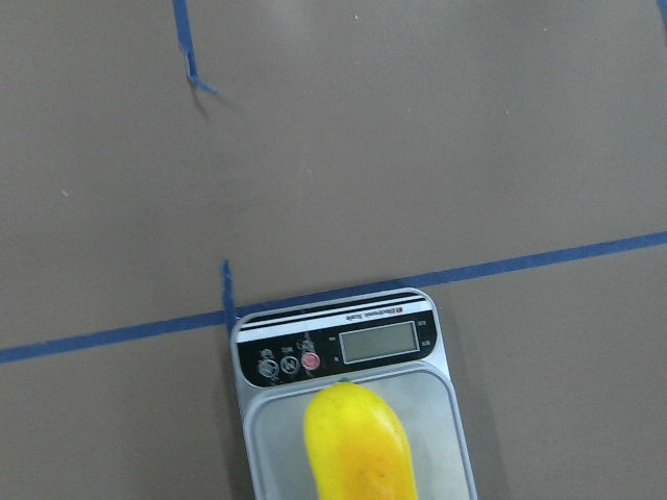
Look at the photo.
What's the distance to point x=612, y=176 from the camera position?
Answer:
38.5 cm, roughly.
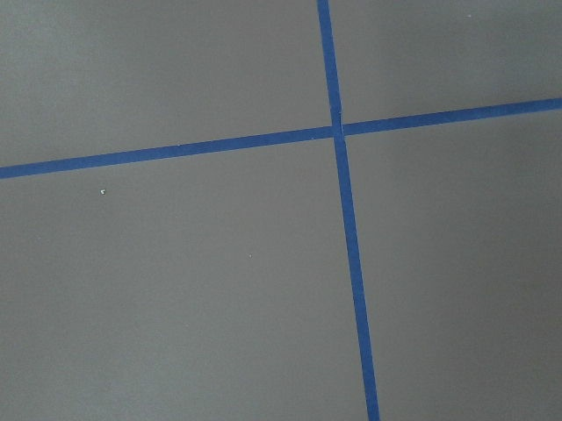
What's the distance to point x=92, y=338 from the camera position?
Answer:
35.8 cm, roughly.
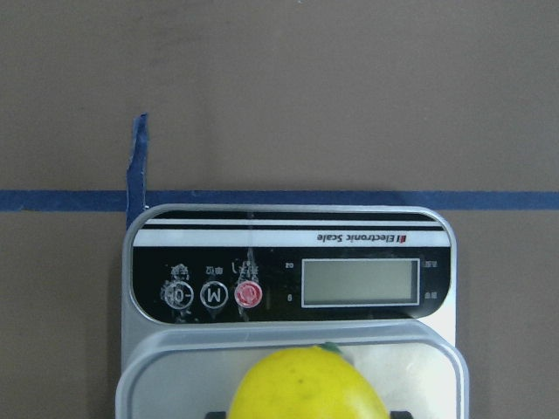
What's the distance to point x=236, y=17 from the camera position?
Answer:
19.3 cm, roughly.
